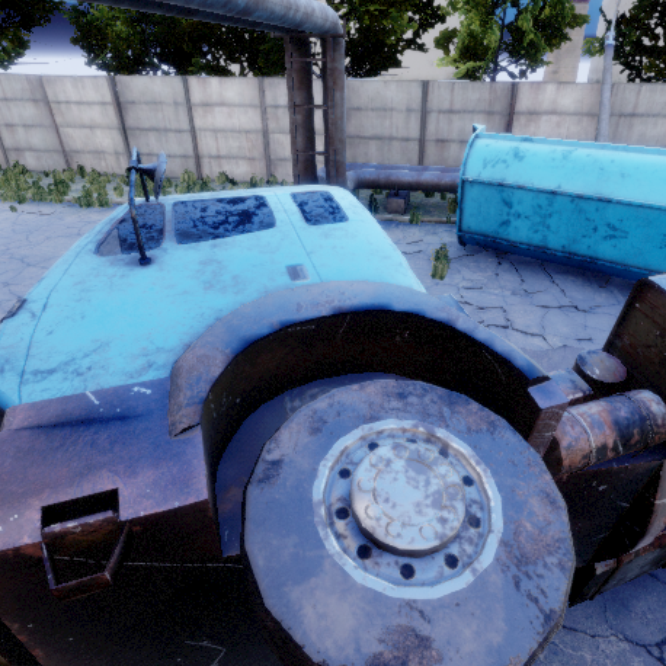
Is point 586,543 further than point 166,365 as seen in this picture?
Yes

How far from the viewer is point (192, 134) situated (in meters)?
17.7

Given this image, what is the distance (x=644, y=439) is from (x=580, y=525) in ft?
3.02

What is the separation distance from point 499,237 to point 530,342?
339cm

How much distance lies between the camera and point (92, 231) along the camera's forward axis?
3.21 metres

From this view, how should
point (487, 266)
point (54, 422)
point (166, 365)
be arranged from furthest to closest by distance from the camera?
point (487, 266), point (166, 365), point (54, 422)

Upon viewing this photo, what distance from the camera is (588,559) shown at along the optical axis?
11.8 feet

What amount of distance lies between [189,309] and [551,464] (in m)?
2.15

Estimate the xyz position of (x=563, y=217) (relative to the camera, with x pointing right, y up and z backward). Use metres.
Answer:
(4.76, 2.39, -9.08)

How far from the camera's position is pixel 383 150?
53.3 ft

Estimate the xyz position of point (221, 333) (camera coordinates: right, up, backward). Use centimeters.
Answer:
(-54, 1, -236)

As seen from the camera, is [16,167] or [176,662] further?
[16,167]

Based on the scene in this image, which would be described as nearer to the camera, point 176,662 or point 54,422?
point 54,422

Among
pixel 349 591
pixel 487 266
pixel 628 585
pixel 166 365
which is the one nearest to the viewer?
pixel 349 591

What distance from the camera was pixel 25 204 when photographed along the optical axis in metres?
15.7

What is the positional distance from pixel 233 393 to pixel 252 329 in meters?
0.33

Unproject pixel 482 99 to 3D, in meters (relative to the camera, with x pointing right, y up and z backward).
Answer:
(4.96, 7.74, -14.53)

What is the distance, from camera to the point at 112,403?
2.10 metres

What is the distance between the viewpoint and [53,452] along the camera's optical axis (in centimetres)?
191

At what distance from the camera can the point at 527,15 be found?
18203mm

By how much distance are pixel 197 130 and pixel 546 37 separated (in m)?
14.4

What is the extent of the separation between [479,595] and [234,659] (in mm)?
1886

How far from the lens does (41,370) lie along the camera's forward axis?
224cm
